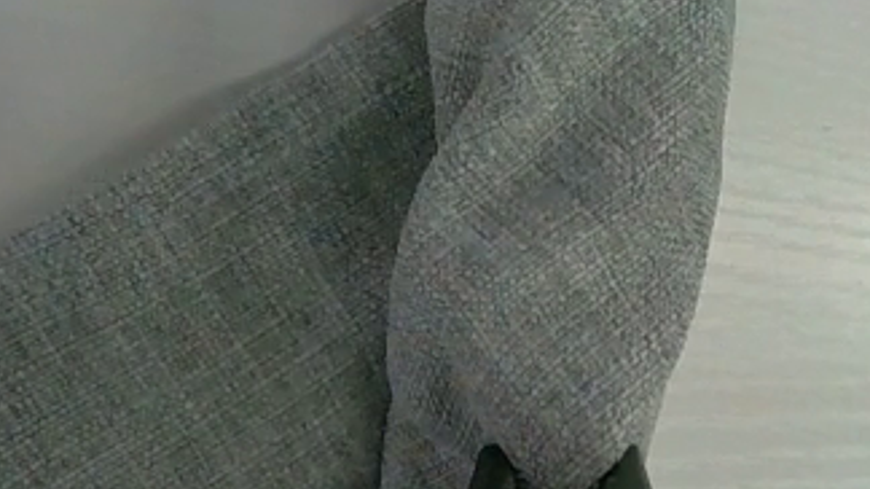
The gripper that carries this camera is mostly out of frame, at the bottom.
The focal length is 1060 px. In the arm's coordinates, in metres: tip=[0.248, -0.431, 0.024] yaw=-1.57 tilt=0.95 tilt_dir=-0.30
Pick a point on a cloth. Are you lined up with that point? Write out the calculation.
Cloth: pixel (186, 420)
Going straight down, the gripper lands at: (561, 469)
Offset right in the image ≈ -0.049 m
Offset up in the image ≈ 0.008 m
Image right, in the arm's axes = (cos(yaw), sin(yaw)) = (cos(-1.57), sin(-1.57)) = (0.001, -1.000)
Image up, in the arm's axes = (-sin(yaw), cos(yaw)) = (1.000, 0.001)
Move = offset right · image right + offset up · image up = -0.049 · (0.001, -1.000) + 0.008 · (1.000, 0.001) = (0.008, 0.049) m
Target = tip + move = (0.248, -0.431) + (0.008, 0.049) = (0.256, -0.382) m
Length of the move = √(0.008² + 0.049²) = 0.050 m
Lined up (within 0.02 m)? 0.050 ≥ 0.02, so no
